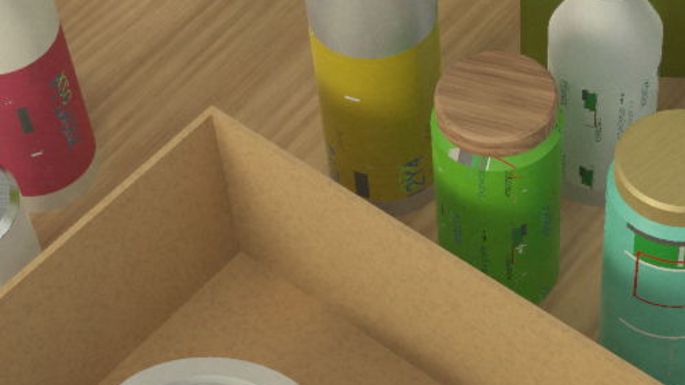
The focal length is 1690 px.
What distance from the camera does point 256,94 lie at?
1.046m

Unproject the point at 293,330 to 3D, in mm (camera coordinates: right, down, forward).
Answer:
(-27, 75, 928)

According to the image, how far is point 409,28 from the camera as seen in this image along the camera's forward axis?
2.840 feet

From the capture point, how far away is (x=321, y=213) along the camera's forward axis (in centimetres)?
86.4

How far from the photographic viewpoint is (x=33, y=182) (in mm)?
979

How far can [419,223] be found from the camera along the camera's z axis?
0.972m

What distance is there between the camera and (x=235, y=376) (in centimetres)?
84.5

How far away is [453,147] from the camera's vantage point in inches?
32.80

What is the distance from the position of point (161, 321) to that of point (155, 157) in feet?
0.382

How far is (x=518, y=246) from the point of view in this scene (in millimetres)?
875

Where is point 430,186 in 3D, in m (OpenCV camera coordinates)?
(0.050, -0.004, 0.971)

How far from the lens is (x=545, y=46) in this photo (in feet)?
3.338

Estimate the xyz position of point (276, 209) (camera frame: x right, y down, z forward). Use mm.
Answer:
(-35, 9, 897)
